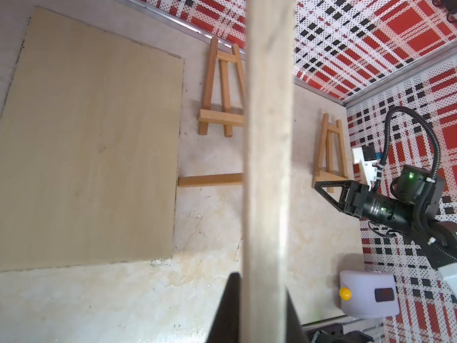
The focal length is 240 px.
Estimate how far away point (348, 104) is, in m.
1.047
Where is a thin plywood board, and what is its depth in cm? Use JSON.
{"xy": [77, 196], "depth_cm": 42.4}
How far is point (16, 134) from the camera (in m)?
0.409
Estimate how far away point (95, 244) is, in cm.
42.0
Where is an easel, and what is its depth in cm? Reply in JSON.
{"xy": [331, 131], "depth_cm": 88.0}
